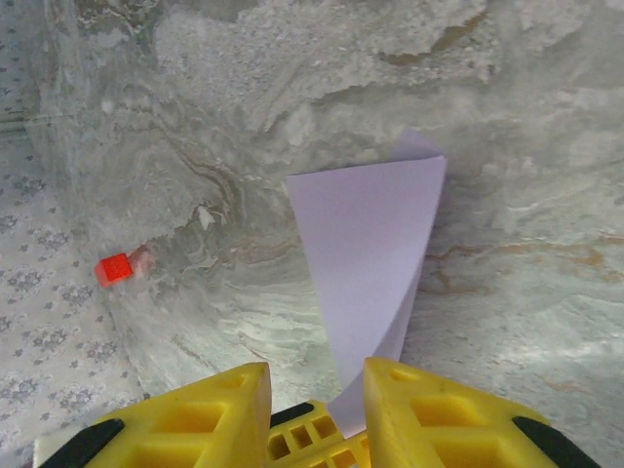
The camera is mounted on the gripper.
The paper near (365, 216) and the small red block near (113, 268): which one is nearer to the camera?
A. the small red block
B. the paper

B.

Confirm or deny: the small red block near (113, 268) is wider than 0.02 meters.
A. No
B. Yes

B.

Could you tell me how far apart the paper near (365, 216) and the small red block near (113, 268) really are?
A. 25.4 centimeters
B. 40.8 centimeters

B.

